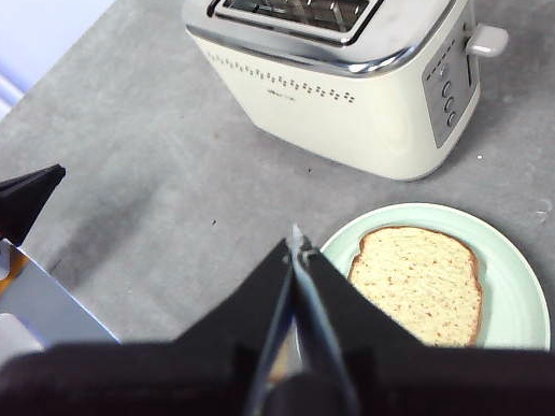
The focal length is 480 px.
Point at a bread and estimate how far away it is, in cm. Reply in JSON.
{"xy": [417, 273], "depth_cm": 41.3}
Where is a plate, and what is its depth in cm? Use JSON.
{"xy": [515, 321], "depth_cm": 38.5}
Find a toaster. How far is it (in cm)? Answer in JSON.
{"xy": [363, 76], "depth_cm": 35.4}
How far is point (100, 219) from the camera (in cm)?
61.1
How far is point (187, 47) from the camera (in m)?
0.746
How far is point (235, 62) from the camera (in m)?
0.448
